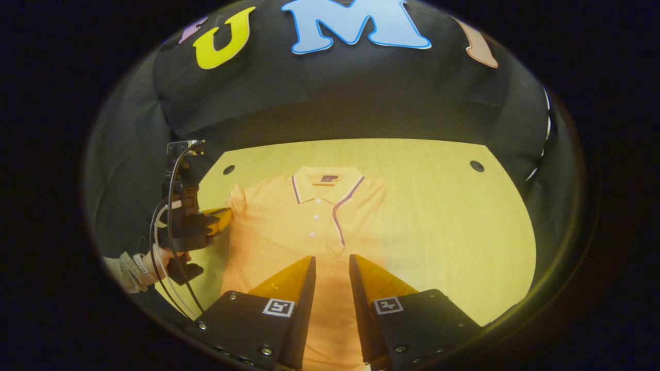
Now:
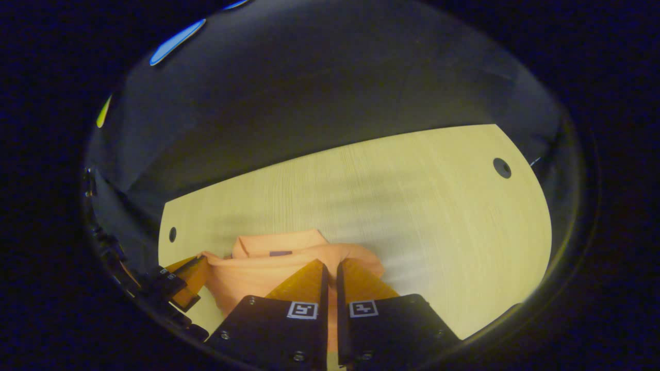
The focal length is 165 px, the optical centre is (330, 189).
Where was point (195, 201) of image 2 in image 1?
[258, 152]
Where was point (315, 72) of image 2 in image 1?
[372, 94]
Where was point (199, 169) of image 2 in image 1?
[278, 129]
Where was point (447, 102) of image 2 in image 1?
[443, 122]
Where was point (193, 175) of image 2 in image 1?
[268, 133]
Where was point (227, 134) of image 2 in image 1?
[314, 112]
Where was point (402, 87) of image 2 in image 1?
[414, 110]
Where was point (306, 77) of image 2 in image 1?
[367, 95]
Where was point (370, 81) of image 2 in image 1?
[397, 103]
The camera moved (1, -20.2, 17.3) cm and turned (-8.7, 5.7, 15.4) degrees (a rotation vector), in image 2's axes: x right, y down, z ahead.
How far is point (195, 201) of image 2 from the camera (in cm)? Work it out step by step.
In image 1: (258, 152)
Lens distortion: too large to triangulate
Depth ≈ 36.6 cm
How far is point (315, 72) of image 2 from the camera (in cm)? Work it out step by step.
In image 1: (372, 94)
Lens distortion: too large to triangulate
Depth ≈ 17.3 cm
